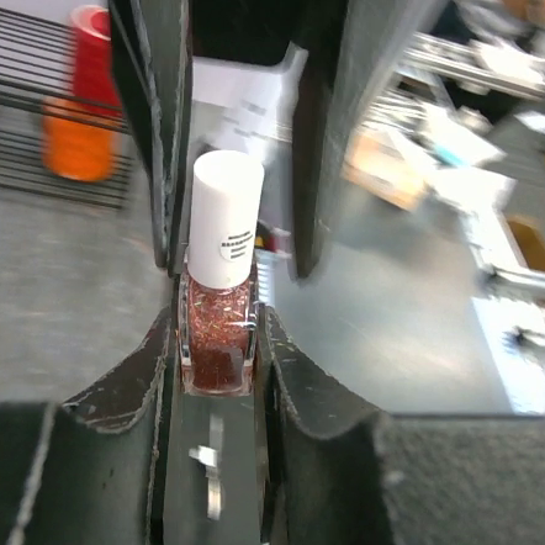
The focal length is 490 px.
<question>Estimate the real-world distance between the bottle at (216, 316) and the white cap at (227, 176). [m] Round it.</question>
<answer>0.04</answer>
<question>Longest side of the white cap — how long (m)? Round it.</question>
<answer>0.03</answer>
